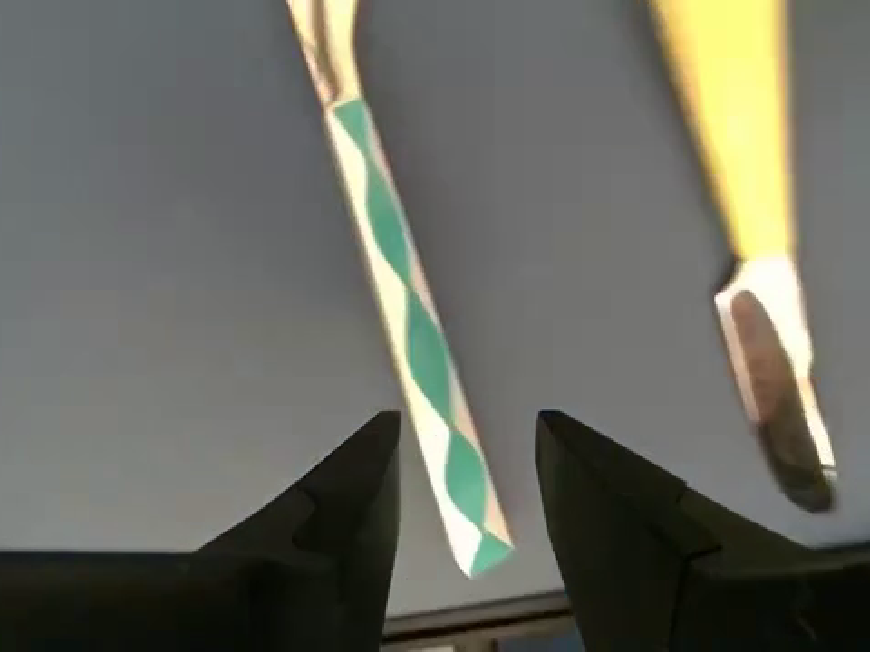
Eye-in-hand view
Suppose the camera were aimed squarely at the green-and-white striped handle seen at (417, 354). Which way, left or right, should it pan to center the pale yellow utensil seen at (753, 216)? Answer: right
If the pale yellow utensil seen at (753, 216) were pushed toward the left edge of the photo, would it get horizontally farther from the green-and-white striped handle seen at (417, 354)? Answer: no
